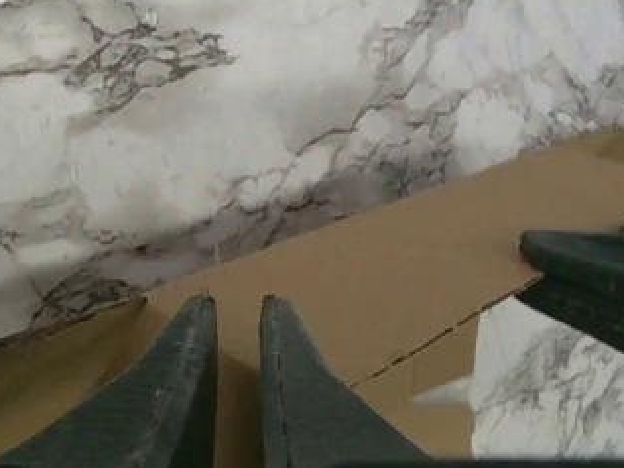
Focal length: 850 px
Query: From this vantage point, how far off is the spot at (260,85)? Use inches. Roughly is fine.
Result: 12 inches
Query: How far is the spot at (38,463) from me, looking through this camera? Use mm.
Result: 77 millimetres
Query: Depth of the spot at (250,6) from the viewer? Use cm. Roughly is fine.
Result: 31 centimetres
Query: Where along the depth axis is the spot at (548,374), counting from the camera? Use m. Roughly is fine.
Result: 0.48 metres
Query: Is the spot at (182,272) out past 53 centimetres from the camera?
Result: no
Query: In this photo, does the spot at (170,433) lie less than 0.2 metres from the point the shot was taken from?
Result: yes
